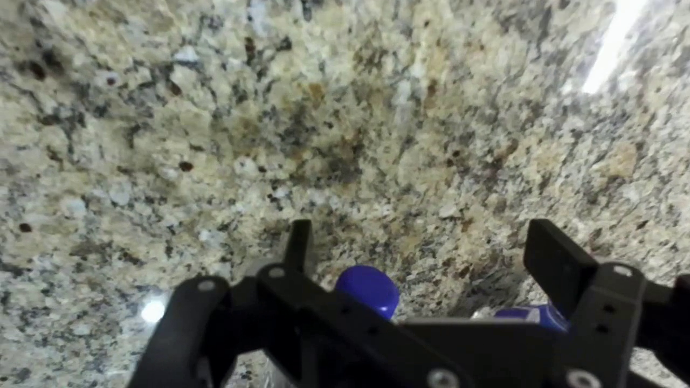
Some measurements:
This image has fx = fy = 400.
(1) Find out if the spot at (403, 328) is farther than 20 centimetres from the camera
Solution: nope
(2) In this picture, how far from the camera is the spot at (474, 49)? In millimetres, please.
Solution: 168 millimetres
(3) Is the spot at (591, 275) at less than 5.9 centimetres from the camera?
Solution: nope
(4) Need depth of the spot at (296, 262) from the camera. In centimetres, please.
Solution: 12.4 centimetres
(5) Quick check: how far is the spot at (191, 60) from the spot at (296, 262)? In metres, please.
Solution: 0.086 metres
